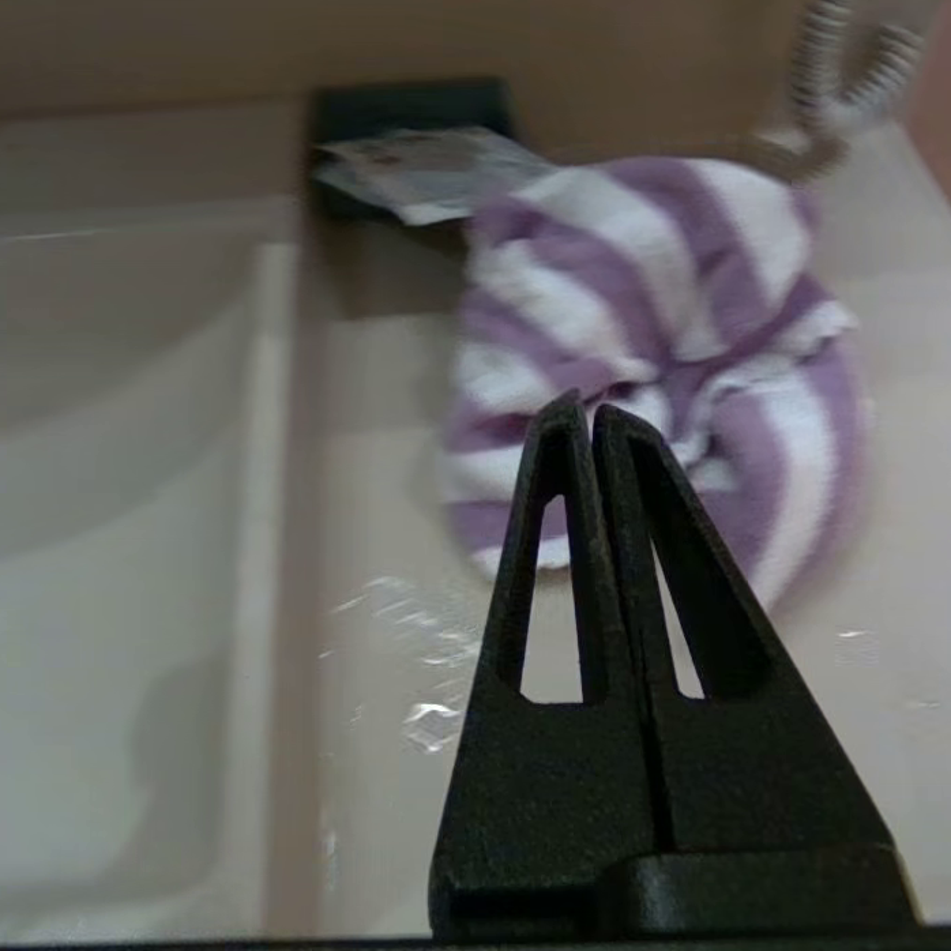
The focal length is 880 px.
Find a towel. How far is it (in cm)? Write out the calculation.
Position in the image: (647, 301)
Opposite edges: (457, 352), (858, 395)
Size in the image = sqrt((858 - 457)^2 + (395 - 352)^2) = 403 px
Real size ≈ 16.5 cm
Distance = focal length * real size / size in the image = 880 * 16.5 / 403 = 36.0 cm
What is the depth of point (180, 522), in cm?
40.4
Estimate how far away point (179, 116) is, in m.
0.452
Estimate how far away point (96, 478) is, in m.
0.436
